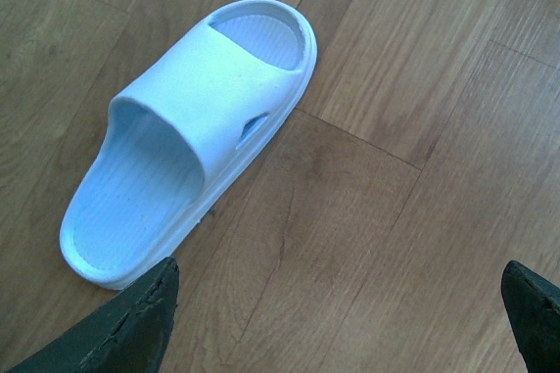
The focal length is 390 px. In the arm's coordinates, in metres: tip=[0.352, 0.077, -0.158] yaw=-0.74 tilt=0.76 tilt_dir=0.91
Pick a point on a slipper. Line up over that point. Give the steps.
Slipper: at (189, 124)
Where the gripper would land: (336, 273)
Error right in the picture ≈ -0.087 m
Error up in the picture ≈ 0.085 m
Picture right, in the arm's axes = (cos(yaw), sin(yaw)) = (cos(-0.74), sin(-0.74)) = (0.738, -0.674)
Picture up, in the arm's axes = (-sin(yaw), cos(yaw)) = (0.674, 0.738)
Move = error right · picture right + error up · picture up = -0.087 · (0.738, -0.674) + 0.085 · (0.674, 0.738) = (-0.007, 0.121) m
New position = tip + move = (0.352, 0.077) + (-0.007, 0.121) = (0.345, 0.198) m
Distance to move = √((-0.007)² + 0.121²) = 0.121 m
Lined up already (within 0.02 m)? 0.121 ≥ 0.02, so no
